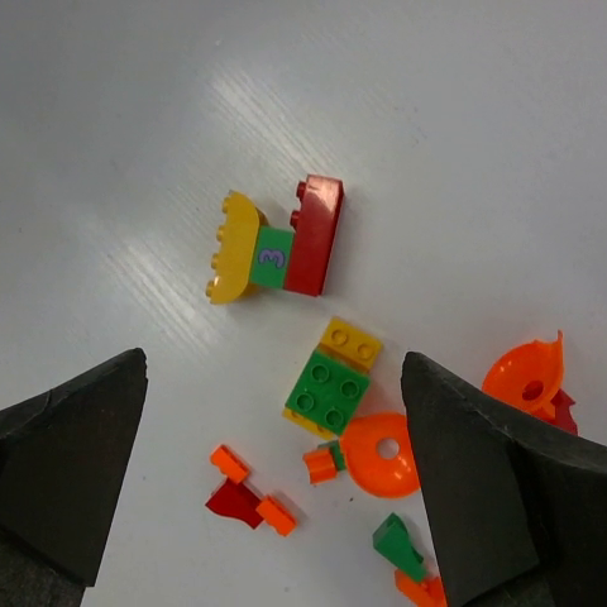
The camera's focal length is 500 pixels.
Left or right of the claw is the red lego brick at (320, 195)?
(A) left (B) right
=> (B) right
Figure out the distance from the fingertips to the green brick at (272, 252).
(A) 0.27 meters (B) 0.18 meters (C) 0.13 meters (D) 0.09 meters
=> (C) 0.13 meters
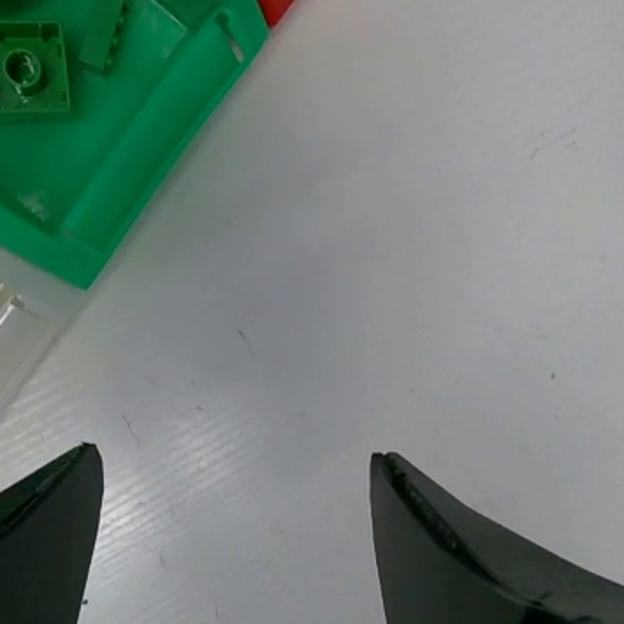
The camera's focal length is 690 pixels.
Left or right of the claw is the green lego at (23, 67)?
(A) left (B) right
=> (A) left
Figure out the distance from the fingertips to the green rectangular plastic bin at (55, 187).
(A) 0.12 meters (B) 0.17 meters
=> (B) 0.17 meters
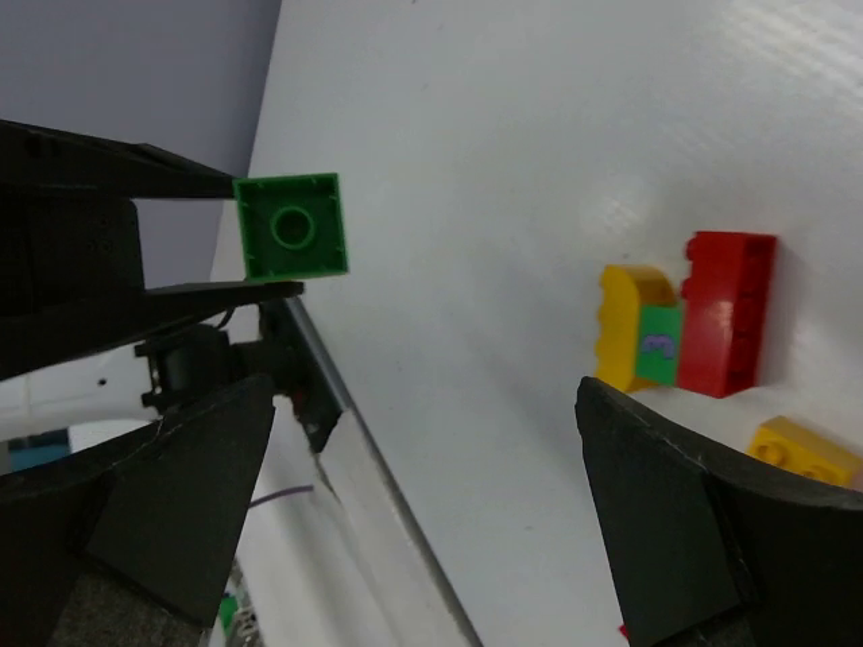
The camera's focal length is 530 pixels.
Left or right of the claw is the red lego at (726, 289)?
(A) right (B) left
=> (A) right
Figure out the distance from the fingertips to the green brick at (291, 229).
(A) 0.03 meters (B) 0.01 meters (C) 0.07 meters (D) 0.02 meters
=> (C) 0.07 meters
